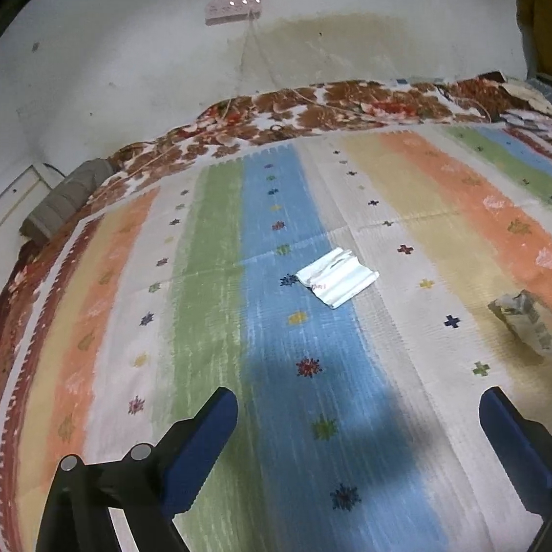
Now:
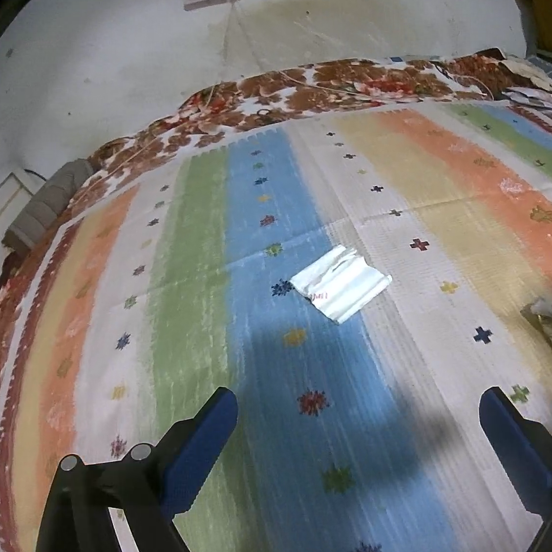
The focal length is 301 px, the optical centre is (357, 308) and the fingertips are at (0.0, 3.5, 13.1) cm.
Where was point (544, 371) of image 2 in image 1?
[505, 353]
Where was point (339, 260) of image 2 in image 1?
[336, 258]
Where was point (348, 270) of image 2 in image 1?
[344, 267]
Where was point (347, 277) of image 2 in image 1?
[342, 272]
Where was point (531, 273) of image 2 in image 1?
[501, 276]
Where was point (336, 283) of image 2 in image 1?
[333, 277]
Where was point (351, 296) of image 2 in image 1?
[344, 287]
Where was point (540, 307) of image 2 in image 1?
[502, 301]
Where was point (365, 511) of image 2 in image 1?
[346, 459]
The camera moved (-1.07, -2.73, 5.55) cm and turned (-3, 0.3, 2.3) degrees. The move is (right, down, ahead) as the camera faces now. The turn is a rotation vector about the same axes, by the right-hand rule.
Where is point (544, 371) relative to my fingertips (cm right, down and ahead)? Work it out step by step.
Match in image 1: (505, 353)
Lens distortion: too large to triangulate
Estimated depth ~ 20.4 cm
Right of the camera ~ 15.0 cm
Down from the camera ~ 5.0 cm
Offset = (right, down, depth) - fingertips = (15.0, 5.0, 20.4) - (0.0, 3.5, 13.1) = (15.0, 1.5, 7.3) cm
Would closing now pinch that exact spot? no
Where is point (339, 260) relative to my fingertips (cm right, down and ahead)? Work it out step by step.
Match in image 1: (336, 258)
Lens distortion: small
Without the rotation = (336, 258) rotated by (3, -0.3, -2.3) degrees = (332, 243)
Shift in y = 243 - 260 = -17 px
Pixels from centre = 243 - 308 = -65 px
Depth = (focal length * move down - pixels from centre * move ahead) / shift = (301 * (-2.73) - (-65) * 5.55) / (-17) = (-821.73 - (-360.75)) / (-17) = -460.98 / (-17) = 27.1 cm
Right of the camera = (x - centre x) * depth / focal length = (339 - 357) * 27.1 / 301 = -1.6 cm
Down from the camera = (y - centre y) * depth / focal length = (260 - 308) * 27.1 / 301 = -4.3 cm
Offset = (right, down, depth) - fingertips = (-1.6, -4.3, 27.1) - (0.0, 3.5, 13.1) = (-1.6, -7.8, 14.0) cm
Would closing now pinch that exact spot? no
